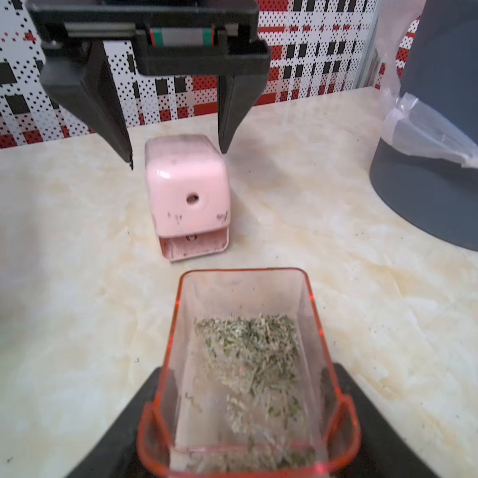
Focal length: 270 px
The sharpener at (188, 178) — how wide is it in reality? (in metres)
0.053

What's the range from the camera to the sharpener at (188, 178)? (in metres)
0.168

